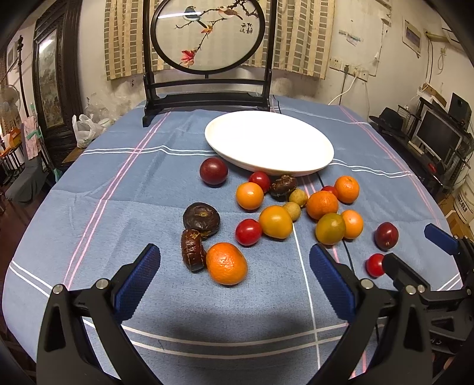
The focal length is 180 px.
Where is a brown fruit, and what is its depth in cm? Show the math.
Location: (193, 250)
Endpoints: (181, 252), (203, 247)
Size in the image = sqrt((203 - 181)**2 + (252 - 247)**2) = 23 px
Real size ~ 2.1 cm
Distance from the camera = focal length * real size / size in the image = 180 * 2.1 / 23 = 16.4 cm
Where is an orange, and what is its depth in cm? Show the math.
Location: (226, 264)
Endpoints: (208, 273), (243, 255)
Size in the image = sqrt((243 - 208)**2 + (273 - 255)**2) = 39 px
Real size ~ 3.6 cm
Distance from the camera = focal length * real size / size in the image = 180 * 3.6 / 39 = 16.6 cm
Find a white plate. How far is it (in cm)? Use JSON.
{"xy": [322, 153], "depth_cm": 33.1}
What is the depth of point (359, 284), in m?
0.062
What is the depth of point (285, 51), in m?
0.827
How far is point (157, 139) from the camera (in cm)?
37.5
